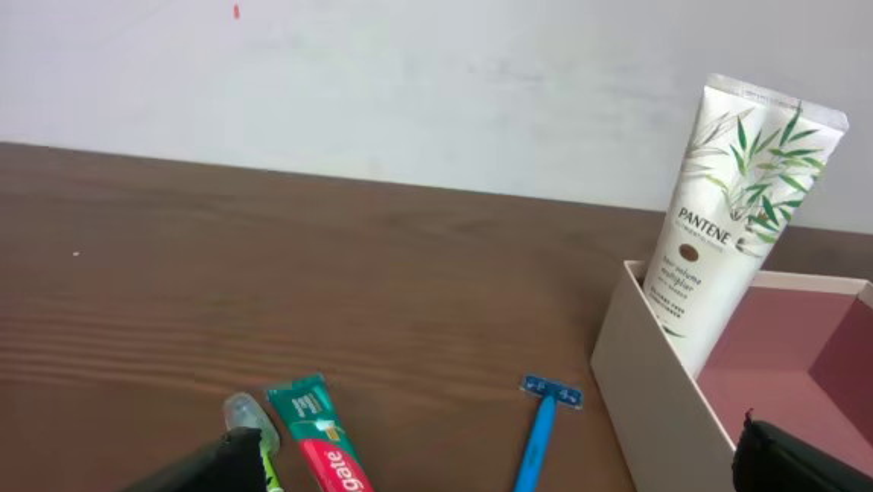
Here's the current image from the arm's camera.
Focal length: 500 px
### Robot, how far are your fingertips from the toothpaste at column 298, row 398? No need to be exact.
228 mm

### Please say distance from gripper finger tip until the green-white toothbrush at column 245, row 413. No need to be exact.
213 mm

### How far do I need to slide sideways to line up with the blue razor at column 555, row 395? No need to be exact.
Right by 44 mm

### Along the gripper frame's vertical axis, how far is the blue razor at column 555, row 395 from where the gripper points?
Down by 147 mm

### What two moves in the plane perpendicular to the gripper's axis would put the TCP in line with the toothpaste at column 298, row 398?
Left by 113 mm, then down by 120 mm

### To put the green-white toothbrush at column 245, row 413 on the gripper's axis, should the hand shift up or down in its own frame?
Down

